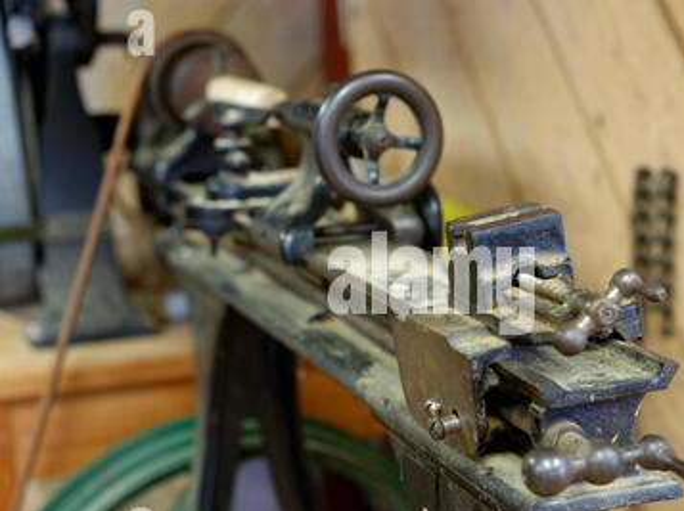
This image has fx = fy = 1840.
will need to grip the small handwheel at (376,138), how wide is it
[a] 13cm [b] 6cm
[a] 13cm
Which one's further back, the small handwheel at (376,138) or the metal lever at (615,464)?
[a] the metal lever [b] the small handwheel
[b] the small handwheel
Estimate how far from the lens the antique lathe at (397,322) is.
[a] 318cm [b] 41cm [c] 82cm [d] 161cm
[d] 161cm
